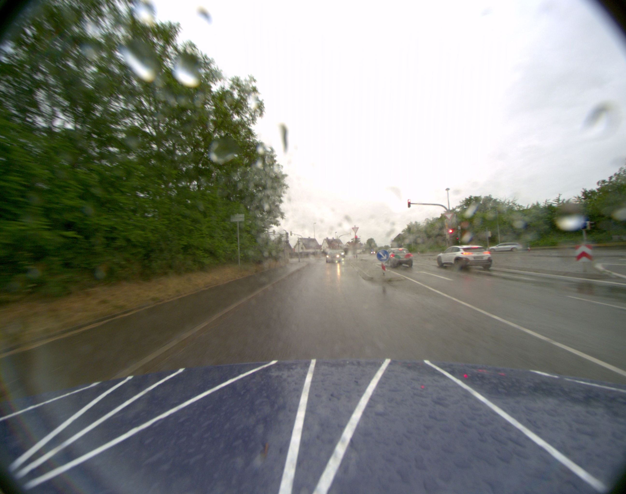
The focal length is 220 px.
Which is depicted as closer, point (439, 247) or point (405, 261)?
point (405, 261)

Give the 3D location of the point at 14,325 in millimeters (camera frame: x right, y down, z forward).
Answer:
(-5238, 1335, 3846)

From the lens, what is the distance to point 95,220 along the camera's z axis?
5747 millimetres

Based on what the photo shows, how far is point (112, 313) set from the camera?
510 centimetres

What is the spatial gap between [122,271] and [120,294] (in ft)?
2.07

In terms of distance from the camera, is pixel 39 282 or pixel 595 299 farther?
pixel 595 299

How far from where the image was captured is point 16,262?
406cm

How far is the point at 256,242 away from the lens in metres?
16.3

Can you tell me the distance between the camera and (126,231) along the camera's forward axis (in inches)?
243

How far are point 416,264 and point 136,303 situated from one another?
20201mm

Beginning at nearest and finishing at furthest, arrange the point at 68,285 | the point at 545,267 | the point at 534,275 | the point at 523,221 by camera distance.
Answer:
1. the point at 68,285
2. the point at 534,275
3. the point at 545,267
4. the point at 523,221

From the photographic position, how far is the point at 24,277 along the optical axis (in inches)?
163

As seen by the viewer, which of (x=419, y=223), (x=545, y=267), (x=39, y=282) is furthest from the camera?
(x=419, y=223)

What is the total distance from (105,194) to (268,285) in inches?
238

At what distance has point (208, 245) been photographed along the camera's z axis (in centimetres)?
949

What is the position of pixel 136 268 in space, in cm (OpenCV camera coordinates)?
(-539, 58, 668)

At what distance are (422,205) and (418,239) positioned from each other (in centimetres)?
4240

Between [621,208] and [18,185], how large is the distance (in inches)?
2103

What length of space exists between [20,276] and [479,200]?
72.2 m

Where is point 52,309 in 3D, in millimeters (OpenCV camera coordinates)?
(-5374, 1226, 4507)

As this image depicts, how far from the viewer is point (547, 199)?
1564 inches

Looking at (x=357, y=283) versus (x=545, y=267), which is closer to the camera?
(x=357, y=283)

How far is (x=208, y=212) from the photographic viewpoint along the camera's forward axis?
11.1m
